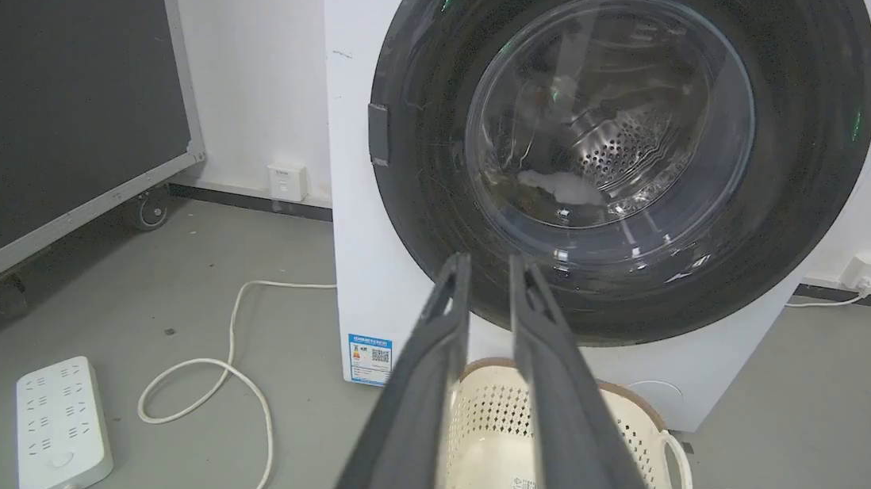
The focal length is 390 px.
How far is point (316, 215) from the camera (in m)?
1.152
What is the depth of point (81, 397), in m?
0.563
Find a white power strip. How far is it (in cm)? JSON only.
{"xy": [82, 467], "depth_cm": 48.3}
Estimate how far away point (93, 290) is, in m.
0.794
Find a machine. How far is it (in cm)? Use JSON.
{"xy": [619, 122], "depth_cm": 44.3}
